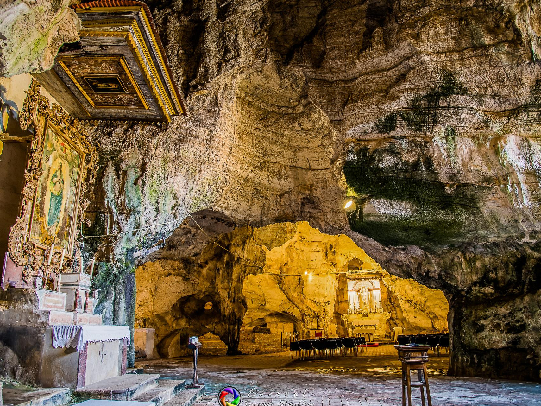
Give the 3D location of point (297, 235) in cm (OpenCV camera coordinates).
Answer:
(138, 168, 1959)

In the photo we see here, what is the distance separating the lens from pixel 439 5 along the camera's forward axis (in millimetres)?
7793

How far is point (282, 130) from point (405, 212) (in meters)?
4.15

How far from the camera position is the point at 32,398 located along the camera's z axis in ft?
14.3

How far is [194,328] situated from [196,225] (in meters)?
6.34

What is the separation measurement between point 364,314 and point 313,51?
17.5 metres

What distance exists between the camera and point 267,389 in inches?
300

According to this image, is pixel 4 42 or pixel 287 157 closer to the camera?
pixel 4 42

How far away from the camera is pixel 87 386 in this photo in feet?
18.0

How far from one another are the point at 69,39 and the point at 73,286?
3.88 m

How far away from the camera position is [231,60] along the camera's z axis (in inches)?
342

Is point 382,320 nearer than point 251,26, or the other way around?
point 251,26

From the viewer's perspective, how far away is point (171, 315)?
1747cm

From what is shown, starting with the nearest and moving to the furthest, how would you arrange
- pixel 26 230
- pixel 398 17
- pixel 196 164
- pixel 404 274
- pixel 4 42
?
1. pixel 4 42
2. pixel 26 230
3. pixel 398 17
4. pixel 196 164
5. pixel 404 274

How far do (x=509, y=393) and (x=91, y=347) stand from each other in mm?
7448

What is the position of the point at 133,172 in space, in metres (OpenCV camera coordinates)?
(-3.31, -0.73, 9.16)

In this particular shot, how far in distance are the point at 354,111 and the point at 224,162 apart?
3744 mm

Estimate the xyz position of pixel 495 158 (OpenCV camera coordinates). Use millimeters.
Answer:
(4881, -964, 8355)

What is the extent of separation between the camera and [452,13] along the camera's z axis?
789 cm

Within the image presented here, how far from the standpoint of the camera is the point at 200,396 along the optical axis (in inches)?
269

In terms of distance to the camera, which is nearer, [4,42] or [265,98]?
[4,42]

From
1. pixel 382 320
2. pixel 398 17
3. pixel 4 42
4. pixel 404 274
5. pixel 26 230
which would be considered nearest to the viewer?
pixel 4 42

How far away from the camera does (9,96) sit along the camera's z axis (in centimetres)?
570
